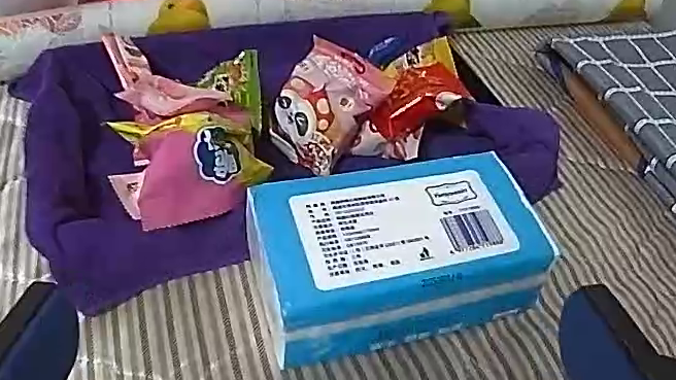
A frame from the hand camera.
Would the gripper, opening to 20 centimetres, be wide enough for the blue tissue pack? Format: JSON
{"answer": true}

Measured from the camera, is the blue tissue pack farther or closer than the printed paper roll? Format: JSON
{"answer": "closer"}

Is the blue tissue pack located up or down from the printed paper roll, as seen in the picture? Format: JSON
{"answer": "down"}

